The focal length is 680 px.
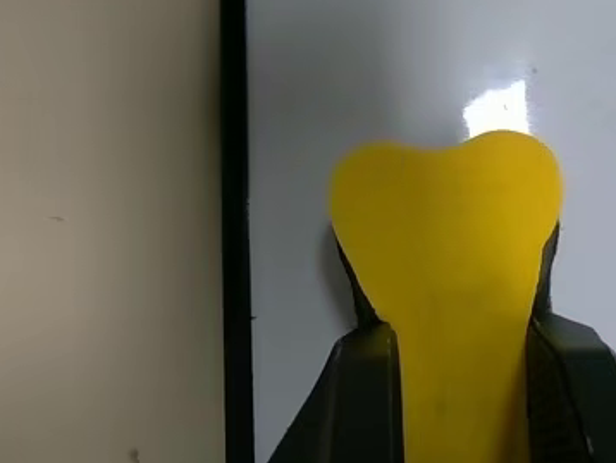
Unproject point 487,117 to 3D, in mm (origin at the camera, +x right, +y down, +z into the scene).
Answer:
(32, -20, 119)

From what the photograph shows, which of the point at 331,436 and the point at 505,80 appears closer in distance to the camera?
the point at 331,436

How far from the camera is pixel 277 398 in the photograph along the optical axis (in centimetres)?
11.2

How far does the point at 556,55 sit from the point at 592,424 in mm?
76

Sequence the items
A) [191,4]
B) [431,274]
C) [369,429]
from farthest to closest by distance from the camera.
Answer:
[191,4]
[431,274]
[369,429]

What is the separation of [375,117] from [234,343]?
0.046 meters

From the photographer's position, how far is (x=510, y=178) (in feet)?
0.313

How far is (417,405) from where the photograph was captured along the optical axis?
0.089m

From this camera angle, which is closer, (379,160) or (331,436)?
(331,436)

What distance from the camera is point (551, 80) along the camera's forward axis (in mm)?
119

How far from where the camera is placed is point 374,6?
12.4cm

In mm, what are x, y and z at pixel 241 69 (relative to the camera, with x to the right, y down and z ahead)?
(-11, -28, 123)

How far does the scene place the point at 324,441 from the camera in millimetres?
69

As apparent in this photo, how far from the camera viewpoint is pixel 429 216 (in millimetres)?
96

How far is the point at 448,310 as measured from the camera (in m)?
0.092

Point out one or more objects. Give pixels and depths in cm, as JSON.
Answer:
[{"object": "eraser", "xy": [448, 283], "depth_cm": 9.3}]

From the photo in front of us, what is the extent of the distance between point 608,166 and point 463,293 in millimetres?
43

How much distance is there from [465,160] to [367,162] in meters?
0.014
